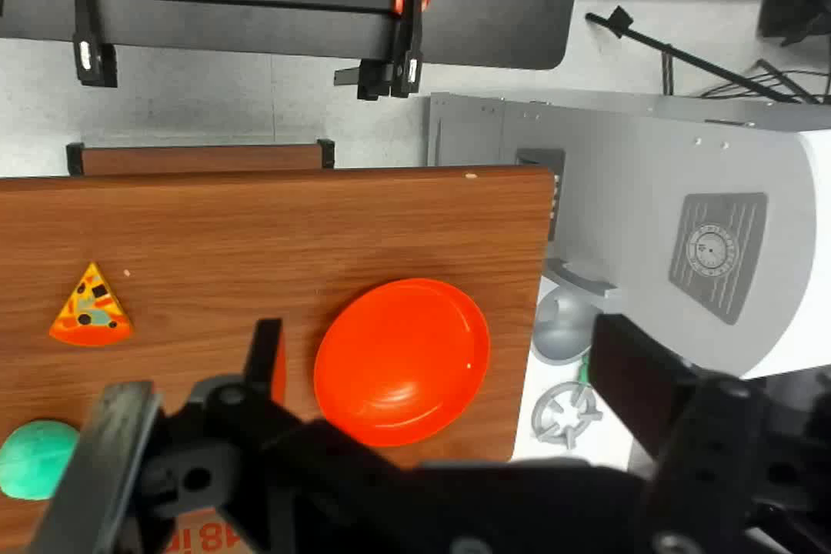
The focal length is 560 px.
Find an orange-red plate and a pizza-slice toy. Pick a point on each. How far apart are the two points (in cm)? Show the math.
Orange-red plate: pixel (402, 362), depth ≈ 58.2 cm
Pizza-slice toy: pixel (90, 324), depth ≈ 46.3 cm
Offset across the image ≈ 27.3 cm
Depth offset = 58.2 - 46.3 = 11.9 cm
Straight-line distance = √(offset across the image² + depth offset²) = √(27.3² + 11.9²) = 29.8 cm
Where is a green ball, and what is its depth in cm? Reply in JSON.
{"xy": [39, 445], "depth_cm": 45.8}
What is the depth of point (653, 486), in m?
0.082
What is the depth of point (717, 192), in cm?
53.8
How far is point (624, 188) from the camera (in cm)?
65.0
